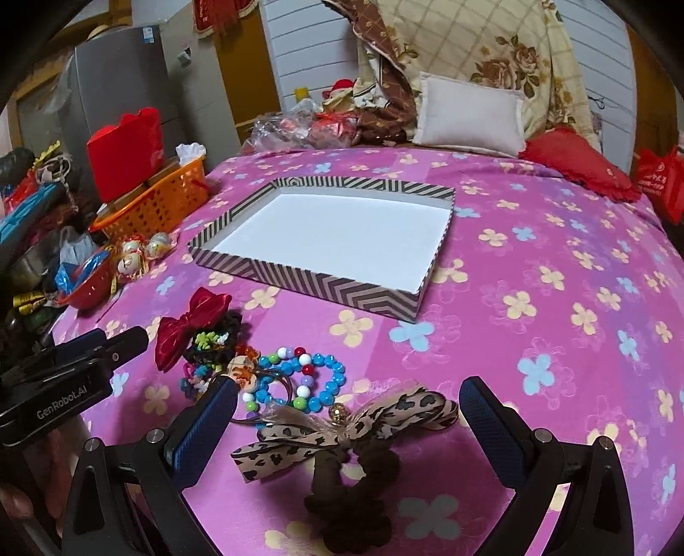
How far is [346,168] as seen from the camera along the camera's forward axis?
54.2cm

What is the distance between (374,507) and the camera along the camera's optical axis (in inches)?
4.66

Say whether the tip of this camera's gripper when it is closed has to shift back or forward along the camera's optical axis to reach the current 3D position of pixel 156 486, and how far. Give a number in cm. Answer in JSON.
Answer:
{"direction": "back", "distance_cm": 8.7}

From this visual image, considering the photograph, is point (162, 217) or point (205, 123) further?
point (205, 123)

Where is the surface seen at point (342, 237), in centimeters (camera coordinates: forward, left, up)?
(33.0, 0.3, 8.5)

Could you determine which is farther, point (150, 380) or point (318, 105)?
point (318, 105)

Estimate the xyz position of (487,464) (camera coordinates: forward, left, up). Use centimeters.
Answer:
(13.1, -9.4, -10.5)

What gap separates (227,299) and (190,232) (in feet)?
1.015

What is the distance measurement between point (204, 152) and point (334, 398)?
0.638m

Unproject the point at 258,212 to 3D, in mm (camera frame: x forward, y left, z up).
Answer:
(432, 151, 162)

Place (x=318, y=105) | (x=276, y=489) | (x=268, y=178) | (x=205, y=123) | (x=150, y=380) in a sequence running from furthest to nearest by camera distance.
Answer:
(x=205, y=123)
(x=318, y=105)
(x=268, y=178)
(x=150, y=380)
(x=276, y=489)

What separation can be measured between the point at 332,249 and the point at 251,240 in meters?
0.136

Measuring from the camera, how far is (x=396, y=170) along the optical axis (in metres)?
0.499

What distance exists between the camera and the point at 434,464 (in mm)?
140

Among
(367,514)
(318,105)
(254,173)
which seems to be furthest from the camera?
(318,105)

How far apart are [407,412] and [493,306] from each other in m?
0.155

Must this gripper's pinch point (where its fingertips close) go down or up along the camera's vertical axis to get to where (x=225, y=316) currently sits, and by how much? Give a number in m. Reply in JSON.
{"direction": "up", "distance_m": 0.024}

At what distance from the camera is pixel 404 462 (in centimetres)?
14.5

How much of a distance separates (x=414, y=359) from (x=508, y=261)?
6.83 inches

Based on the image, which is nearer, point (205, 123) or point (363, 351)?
point (363, 351)

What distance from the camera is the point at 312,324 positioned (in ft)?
0.787

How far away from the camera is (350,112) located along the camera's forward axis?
834mm

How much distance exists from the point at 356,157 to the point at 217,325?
1.828ft

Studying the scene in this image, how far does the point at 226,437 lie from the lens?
17.1 cm

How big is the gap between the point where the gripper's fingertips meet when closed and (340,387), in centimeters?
6.8

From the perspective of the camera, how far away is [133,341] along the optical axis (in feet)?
0.428

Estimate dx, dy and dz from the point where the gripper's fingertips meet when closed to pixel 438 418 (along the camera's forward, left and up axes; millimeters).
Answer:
(7, -53, -30)
